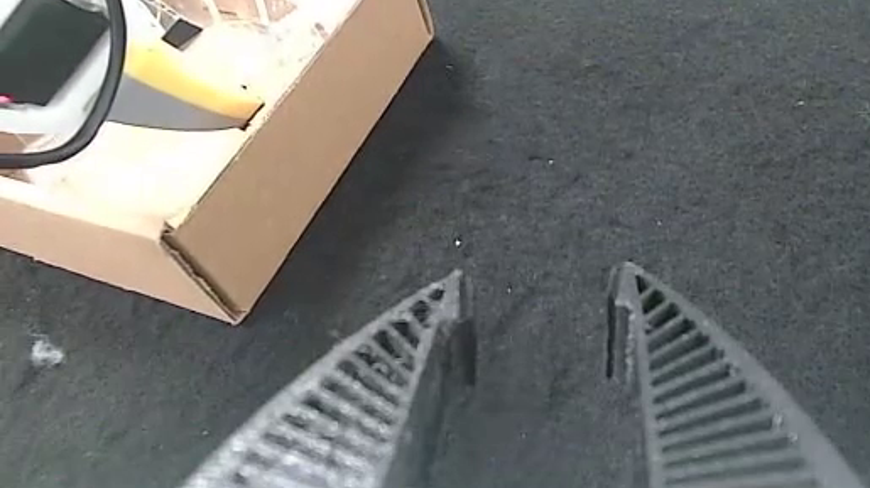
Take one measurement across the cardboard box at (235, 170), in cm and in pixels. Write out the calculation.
Real span ~ 16.0 cm
Edge pixels: (83, 272), (428, 43)
Span in pixels = sqrt((428 - 83)**2 + (272 - 43)**2) = 414 px
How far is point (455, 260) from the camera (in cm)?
26.4
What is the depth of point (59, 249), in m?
0.276
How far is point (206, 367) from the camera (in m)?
0.256
